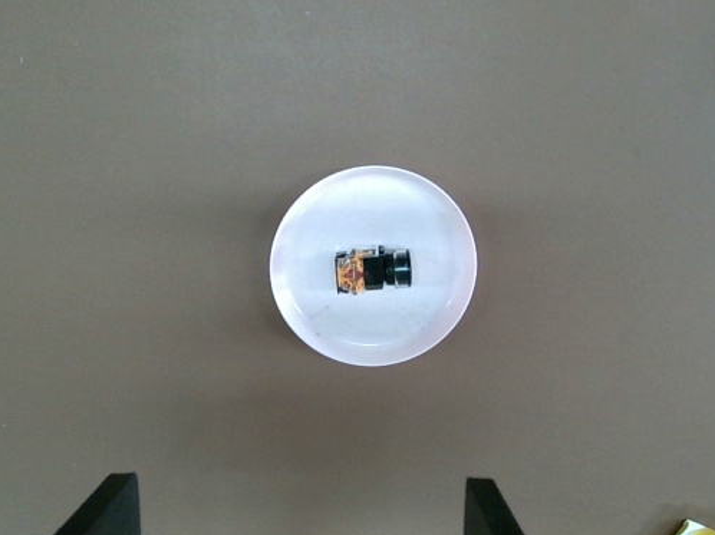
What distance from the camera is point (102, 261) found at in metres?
0.503

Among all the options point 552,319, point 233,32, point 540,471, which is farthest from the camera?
point 540,471

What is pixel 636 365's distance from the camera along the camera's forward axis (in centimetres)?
55.1

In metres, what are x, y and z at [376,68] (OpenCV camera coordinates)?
(0.016, -0.167, 0.473)

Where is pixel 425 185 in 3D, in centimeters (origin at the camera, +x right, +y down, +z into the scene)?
(5.9, -7.0, 48.5)

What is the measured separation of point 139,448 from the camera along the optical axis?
1.811 feet

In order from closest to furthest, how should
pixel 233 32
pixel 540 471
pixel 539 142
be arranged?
pixel 233 32 < pixel 539 142 < pixel 540 471

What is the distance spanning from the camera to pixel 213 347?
529 mm

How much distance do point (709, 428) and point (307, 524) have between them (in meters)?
0.432

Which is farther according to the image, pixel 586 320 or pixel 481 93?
pixel 586 320

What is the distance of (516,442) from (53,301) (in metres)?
0.475

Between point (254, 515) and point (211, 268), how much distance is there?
273 mm

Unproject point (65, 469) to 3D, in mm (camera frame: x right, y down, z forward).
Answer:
(-302, 209, 555)

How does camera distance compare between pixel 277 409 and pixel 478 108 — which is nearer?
pixel 478 108

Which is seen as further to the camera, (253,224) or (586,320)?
(586,320)

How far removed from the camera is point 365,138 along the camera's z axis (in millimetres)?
487

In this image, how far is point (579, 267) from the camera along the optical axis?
20.63 inches

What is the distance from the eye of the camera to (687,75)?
48.5cm

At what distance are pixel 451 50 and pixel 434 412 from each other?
0.337m

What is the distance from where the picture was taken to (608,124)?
49.3 cm

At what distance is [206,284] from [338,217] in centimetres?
13.8

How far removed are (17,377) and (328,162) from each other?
367mm

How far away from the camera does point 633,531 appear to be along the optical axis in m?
0.600
